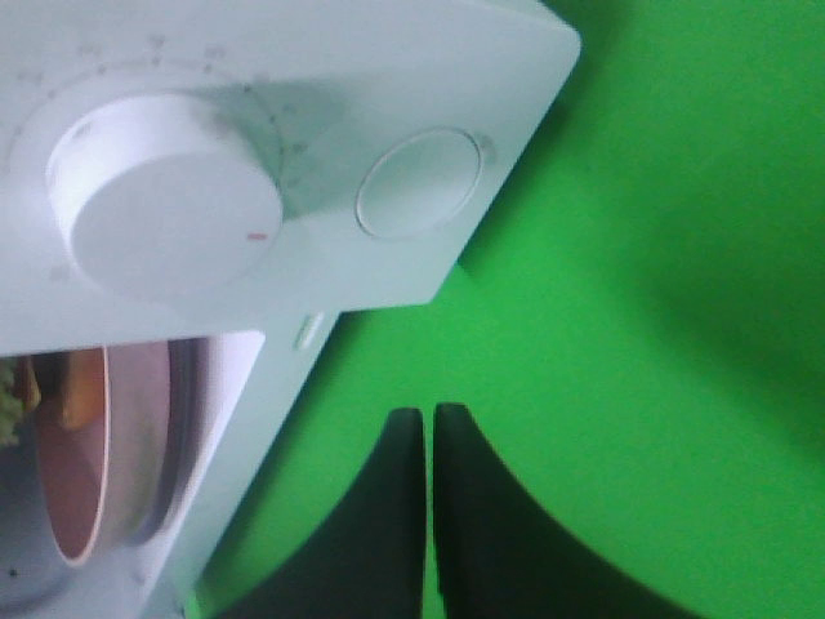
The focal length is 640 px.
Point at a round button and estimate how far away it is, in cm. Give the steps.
Pixel: (415, 185)
Endpoints: (358, 219), (479, 150)
Apparent span = √((479 - 358)² + (219 - 150)²) = 139 px
True span ≈ 3.3 cm
Distance from the camera = focal length × true span / apparent span = 640 × 3.3 / 139 = 15.2 cm
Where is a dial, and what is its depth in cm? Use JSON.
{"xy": [161, 187], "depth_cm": 10.1}
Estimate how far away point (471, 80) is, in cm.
13.5
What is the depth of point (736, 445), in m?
0.14
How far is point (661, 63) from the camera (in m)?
0.15
